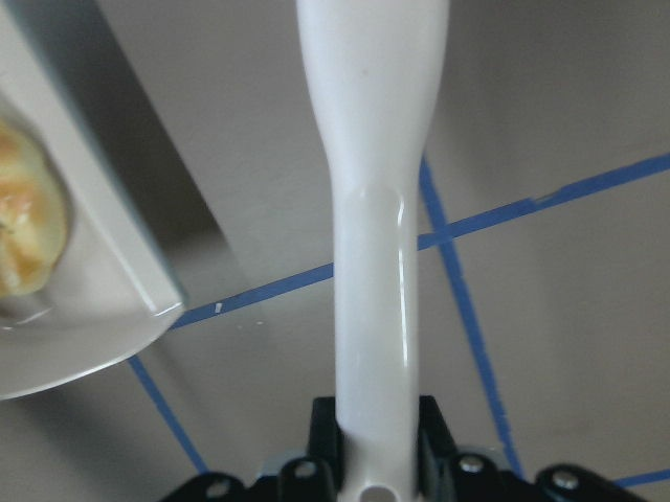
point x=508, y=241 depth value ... 295 mm
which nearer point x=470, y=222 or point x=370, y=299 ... point x=370, y=299
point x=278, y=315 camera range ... 332 mm
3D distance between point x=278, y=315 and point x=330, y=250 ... 61 mm
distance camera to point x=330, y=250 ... 309 mm
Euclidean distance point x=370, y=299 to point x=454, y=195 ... 176 mm
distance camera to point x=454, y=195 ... 286 mm
